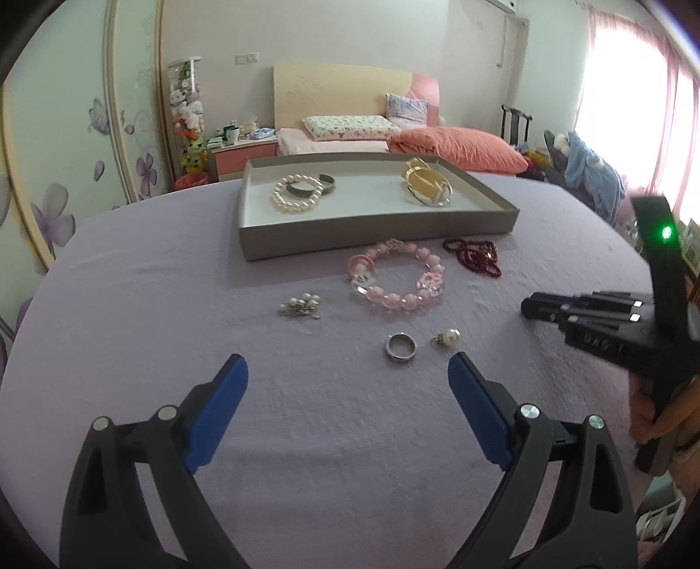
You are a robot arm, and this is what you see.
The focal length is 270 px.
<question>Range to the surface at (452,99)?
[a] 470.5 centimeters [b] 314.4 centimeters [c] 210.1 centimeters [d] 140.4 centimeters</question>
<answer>c</answer>
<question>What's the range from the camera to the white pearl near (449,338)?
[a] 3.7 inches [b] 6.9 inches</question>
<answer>b</answer>
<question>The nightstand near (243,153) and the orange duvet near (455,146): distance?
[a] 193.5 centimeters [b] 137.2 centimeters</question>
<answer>b</answer>
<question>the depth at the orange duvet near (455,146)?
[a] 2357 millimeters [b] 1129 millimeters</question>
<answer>b</answer>
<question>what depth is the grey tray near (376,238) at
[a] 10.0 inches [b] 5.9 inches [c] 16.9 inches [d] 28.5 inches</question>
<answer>a</answer>
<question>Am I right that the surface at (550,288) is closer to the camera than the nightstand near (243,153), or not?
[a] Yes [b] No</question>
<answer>a</answer>
